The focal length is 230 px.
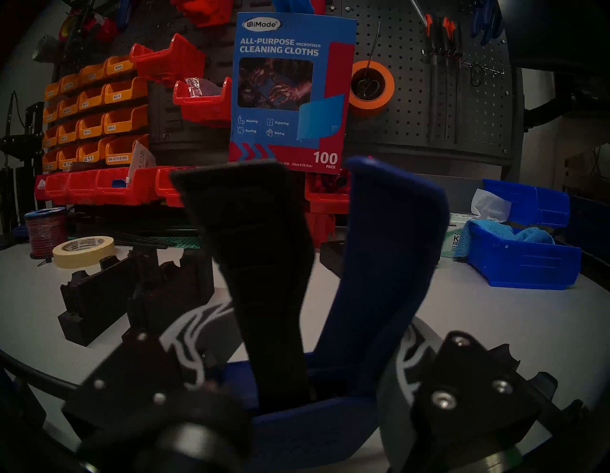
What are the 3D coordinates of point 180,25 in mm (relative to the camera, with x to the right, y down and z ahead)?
(-309, -536, 478)

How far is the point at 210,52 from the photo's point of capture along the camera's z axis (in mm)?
497

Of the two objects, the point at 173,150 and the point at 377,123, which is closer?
the point at 377,123

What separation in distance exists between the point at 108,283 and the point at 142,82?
0.546m

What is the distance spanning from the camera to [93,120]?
0.507 m

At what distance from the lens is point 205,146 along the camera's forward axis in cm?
56.5

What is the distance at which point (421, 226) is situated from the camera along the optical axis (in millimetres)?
65

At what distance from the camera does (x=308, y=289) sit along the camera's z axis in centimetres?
30.9

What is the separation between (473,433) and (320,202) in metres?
0.367

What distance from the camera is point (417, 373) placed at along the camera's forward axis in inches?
2.69

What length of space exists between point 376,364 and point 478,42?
2.468 ft

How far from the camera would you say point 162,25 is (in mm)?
478

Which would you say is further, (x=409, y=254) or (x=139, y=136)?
(x=139, y=136)

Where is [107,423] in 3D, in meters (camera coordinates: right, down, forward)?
(-0.042, 0.041, 0.037)

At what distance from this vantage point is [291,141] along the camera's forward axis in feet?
1.155

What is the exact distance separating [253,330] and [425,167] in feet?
2.008

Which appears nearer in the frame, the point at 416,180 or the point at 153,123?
the point at 416,180
